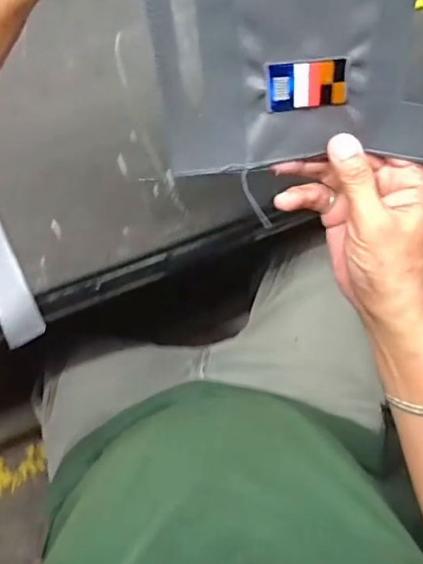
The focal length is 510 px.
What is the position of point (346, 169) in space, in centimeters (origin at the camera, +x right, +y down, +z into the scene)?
(8.7, -7.4, 31.6)

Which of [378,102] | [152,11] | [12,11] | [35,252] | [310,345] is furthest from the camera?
[310,345]

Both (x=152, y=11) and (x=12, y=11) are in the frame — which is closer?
(x=12, y=11)

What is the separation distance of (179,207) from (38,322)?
158mm

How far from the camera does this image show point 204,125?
0.303m

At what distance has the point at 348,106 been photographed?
0.990ft

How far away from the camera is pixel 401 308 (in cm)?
33.8

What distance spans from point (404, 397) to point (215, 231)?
211 millimetres

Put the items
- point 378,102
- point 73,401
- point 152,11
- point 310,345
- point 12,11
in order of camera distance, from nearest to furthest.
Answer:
point 12,11
point 152,11
point 378,102
point 310,345
point 73,401

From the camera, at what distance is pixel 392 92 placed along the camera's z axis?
0.944 feet

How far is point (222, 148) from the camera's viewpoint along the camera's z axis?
0.314 metres

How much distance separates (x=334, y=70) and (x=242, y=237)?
0.795 feet

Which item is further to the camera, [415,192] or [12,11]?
[415,192]

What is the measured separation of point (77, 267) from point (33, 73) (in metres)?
0.230

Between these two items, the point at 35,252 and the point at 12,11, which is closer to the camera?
the point at 12,11

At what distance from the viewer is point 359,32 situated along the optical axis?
0.261 metres

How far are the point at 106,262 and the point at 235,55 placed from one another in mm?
250

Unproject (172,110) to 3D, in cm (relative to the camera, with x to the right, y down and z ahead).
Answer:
(-2.4, -10.5, 29.4)

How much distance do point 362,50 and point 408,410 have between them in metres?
0.251

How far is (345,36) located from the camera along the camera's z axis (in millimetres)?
263

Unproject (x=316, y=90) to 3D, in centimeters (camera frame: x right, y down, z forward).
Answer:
(6.4, -11.8, 29.1)

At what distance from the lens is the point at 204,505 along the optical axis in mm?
351

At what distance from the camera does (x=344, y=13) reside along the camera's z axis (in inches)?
9.92
